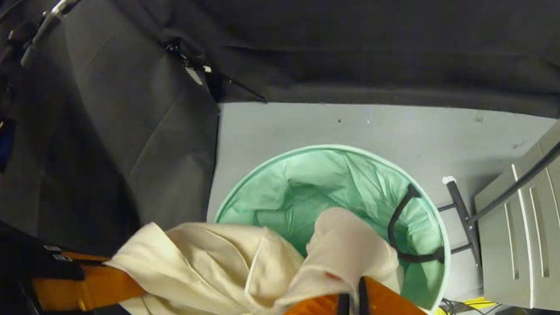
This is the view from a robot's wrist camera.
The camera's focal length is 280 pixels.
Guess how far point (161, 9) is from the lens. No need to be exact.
It's roughly 74cm from the lens.

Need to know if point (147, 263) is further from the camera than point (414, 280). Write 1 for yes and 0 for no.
0

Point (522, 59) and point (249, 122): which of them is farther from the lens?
Point (249, 122) sits farther back.

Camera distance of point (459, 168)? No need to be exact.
90cm, roughly.

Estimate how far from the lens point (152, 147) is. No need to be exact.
It's roughly 92cm from the lens.

